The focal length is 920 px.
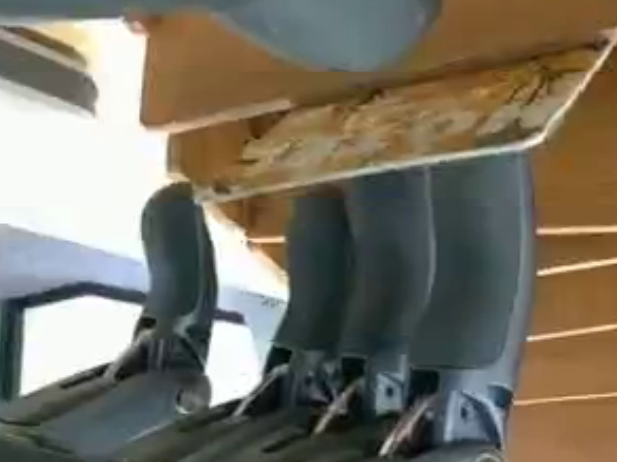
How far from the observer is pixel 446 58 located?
14.1 centimetres

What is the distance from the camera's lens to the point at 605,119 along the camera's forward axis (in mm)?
175

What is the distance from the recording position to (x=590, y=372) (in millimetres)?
225

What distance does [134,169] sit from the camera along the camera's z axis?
0.40 metres

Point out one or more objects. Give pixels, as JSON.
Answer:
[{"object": "card", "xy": [410, 123]}]

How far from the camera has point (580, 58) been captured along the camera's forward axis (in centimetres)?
13.0

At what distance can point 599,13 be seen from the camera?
0.425 ft
